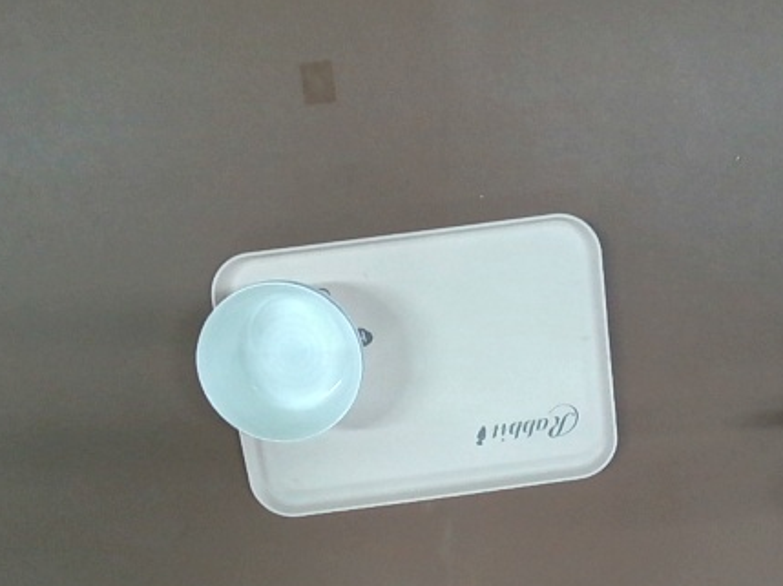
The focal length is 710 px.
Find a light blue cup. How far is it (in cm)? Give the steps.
Pixel: (278, 356)
Opposite edges: (198, 361), (362, 361)
Size in the image = 362 - 198 = 164 px
Real size ≈ 11.7 cm
Depth = focal length * real size / size in the image = 710 * 11.7 / 164 = 50.7 cm
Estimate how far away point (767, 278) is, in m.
0.575
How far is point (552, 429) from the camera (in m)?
0.591
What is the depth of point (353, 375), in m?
0.537
